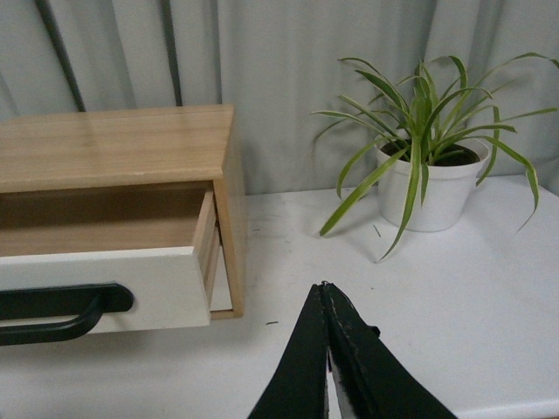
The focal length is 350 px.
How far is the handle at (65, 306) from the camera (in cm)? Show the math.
Actual span: about 3.7 cm
Opposite edges: (64, 287), (68, 338)
Apparent span = sqrt((68 - 64)^2 + (338 - 287)^2) = 51 px
Depth = focal length * actual span / apparent span = 350 * 3.7 / 51 = 25.4 cm
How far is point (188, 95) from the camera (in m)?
0.57
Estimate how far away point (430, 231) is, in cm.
57.1
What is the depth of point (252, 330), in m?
0.42
